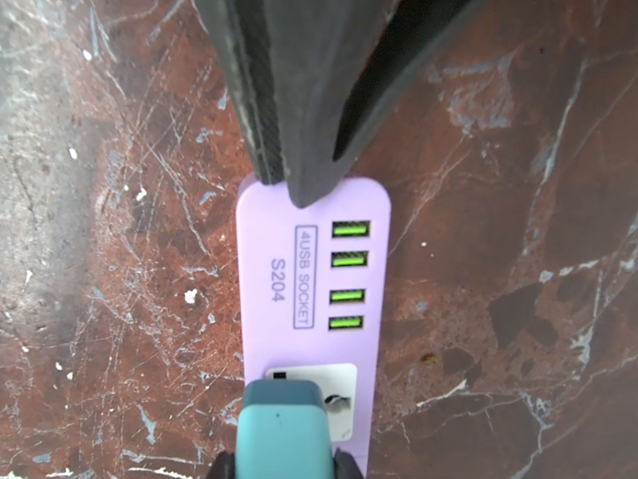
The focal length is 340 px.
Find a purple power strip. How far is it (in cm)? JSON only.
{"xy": [289, 278], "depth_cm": 10.8}
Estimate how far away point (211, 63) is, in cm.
11.6
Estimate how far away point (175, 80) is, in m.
0.12
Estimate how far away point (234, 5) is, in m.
0.06
